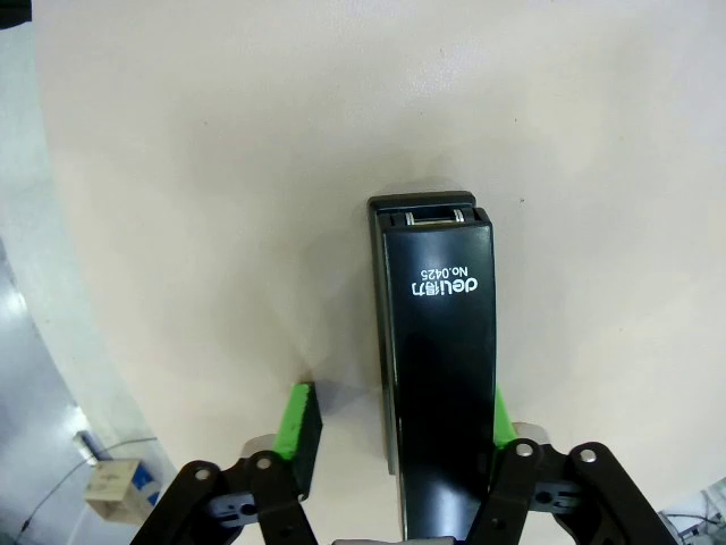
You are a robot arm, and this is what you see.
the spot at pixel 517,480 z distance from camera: 8 centimeters
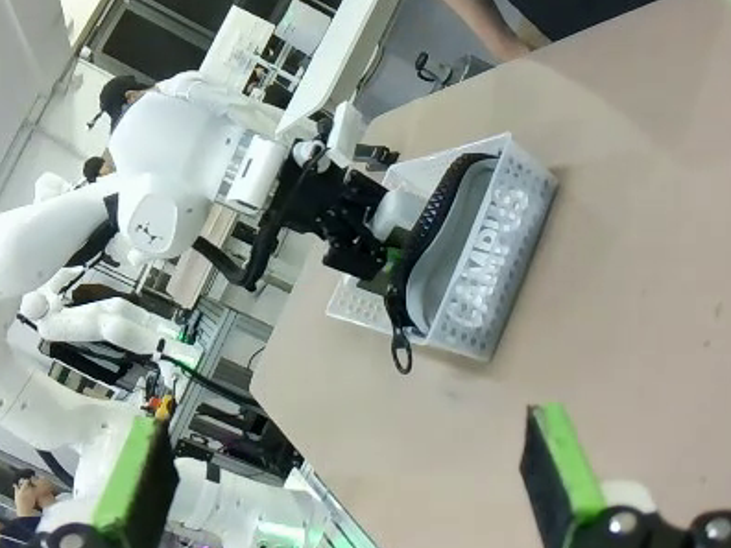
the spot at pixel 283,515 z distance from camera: 105 centimeters
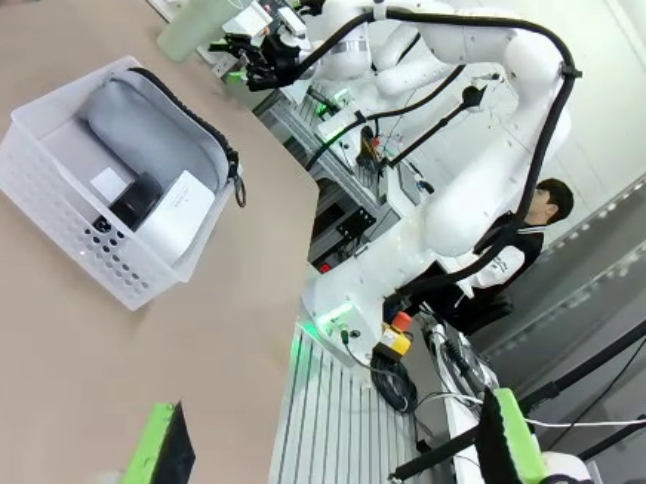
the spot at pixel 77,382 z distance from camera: 38 centimeters
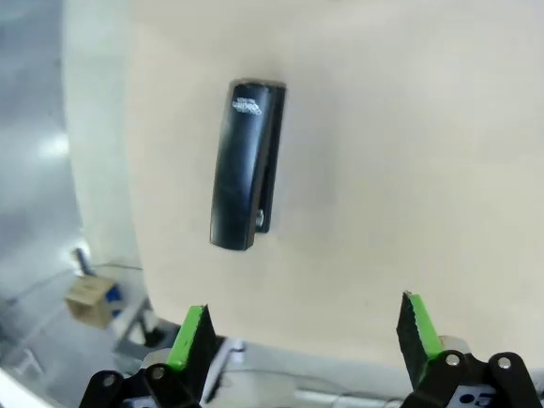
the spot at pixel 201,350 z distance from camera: 12 centimeters
